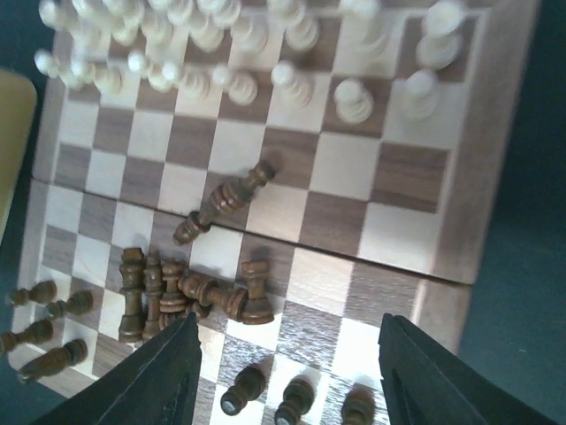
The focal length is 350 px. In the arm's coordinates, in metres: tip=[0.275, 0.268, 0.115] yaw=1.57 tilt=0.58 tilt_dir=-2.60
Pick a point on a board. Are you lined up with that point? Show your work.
Board: pixel (329, 300)
Spot straight below the gripper: (341, 286)
Gap right in the image ≈ -0.006 m
Gap up in the image ≈ -0.007 m
Image right, in the arm's axes = (cos(yaw), sin(yaw)) = (cos(1.57), sin(1.57)) = (0.001, 1.000)
Image up, in the arm's axes = (-sin(yaw), cos(yaw)) = (-1.000, 0.001)
Move = gap right × image right + gap up × image up = -0.006 × (0.001, 1.000) + (-0.007) × (-1.000, 0.001) = (0.007, -0.006) m
Target = tip + move = (0.275, 0.268) + (0.007, -0.006) = (0.282, 0.262) m
Distance to move = √(0.007² + (-0.006)²) = 0.009 m
Lined up (within 0.02 m)? 0.009 < 0.02, so yes
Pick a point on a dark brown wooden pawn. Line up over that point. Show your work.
Dark brown wooden pawn: pixel (48, 365)
Spot straight below the gripper: (341, 286)
Gap right in the image ≈ -0.176 m
Gap up in the image ≈ -0.053 m
Image right, in the arm's axes = (cos(yaw), sin(yaw)) = (cos(1.57), sin(1.57)) = (0.001, 1.000)
Image up, in the arm's axes = (-sin(yaw), cos(yaw)) = (-1.000, 0.001)
Move = gap right × image right + gap up × image up = -0.176 × (0.001, 1.000) + (-0.053) × (-1.000, 0.001) = (0.053, -0.176) m
Target = tip + move = (0.275, 0.268) + (0.053, -0.176) = (0.328, 0.092) m
Distance to move = √(0.053² + (-0.176)²) = 0.184 m
Lined up before the move (within 0.02 m)? 0.184 ≥ 0.02, so no
